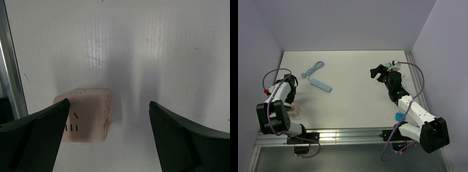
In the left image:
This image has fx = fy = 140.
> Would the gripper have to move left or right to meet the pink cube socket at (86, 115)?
left
